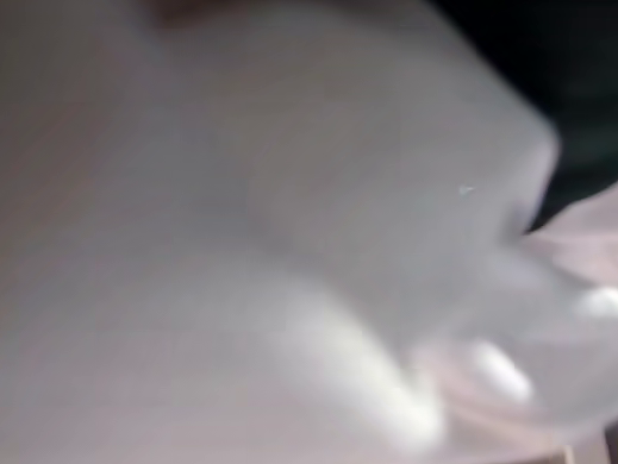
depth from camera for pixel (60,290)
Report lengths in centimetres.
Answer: about 7.2 cm
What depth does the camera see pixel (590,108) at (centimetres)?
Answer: about 8.9 cm
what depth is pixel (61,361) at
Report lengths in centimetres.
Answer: about 7.2 cm
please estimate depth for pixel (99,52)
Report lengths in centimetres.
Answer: about 7.5 cm
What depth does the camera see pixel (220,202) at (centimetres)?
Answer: about 7.9 cm
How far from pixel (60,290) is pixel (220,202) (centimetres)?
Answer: about 3.4 cm
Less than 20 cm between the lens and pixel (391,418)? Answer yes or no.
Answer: yes
